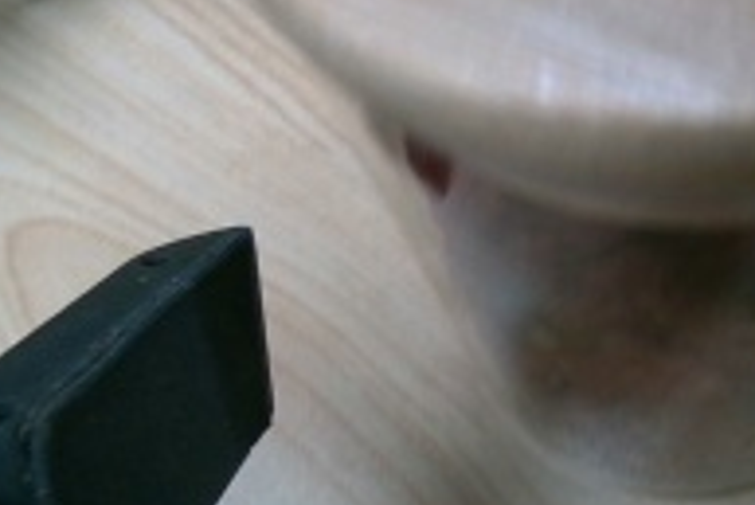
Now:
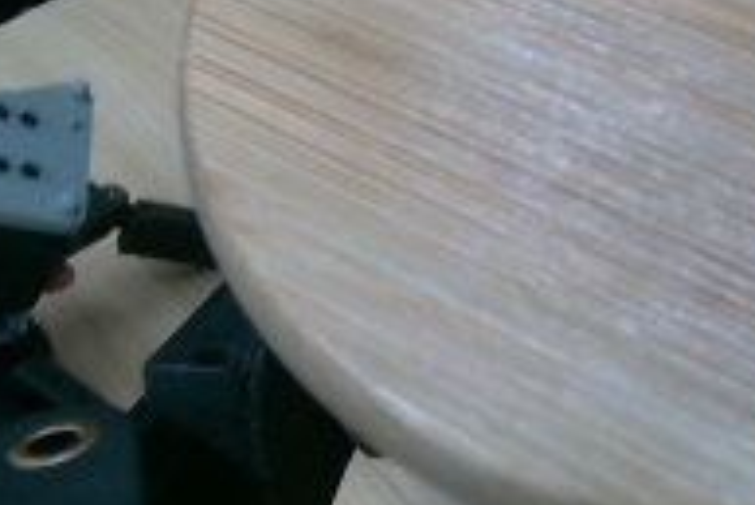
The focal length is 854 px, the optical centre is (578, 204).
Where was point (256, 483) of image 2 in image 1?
moved
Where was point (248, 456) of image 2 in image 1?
moved
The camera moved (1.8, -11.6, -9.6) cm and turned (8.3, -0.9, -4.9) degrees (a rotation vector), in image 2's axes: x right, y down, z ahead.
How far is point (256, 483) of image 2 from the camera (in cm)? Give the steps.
Match in image 1: it moved, so can't triangulate
Estimated depth ≈ 7.4 cm
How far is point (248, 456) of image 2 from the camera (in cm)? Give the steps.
Match in image 1: it moved, so can't triangulate
Estimated depth ≈ 7.4 cm
